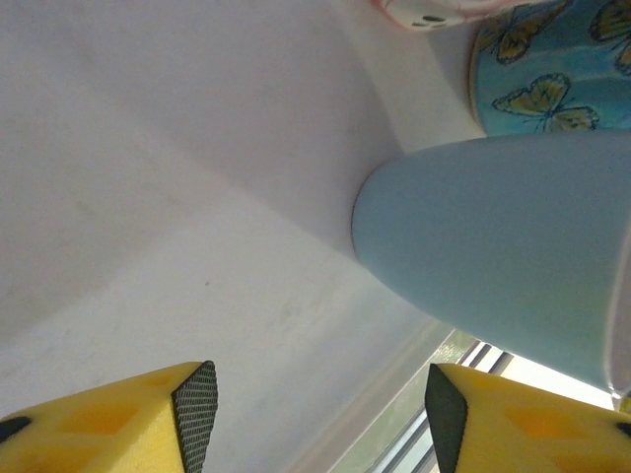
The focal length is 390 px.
Could you tell me how far apart pixel (104, 215) and pixel (525, 292) really are? No need to be exact.
Approximately 12 centimetres.

Between pixel (316, 226) and pixel (79, 287), which is at greater depth?
Pixel (316, 226).

Could you figure out which of pixel (525, 292) and pixel (592, 67) is farther away?
Pixel (592, 67).

what's the real distance pixel (20, 20) to pixel (79, 287)
No need to be exact.
Approximately 7 centimetres.

the depth at pixel (378, 359)? No need to be exact.
Approximately 21 centimetres.

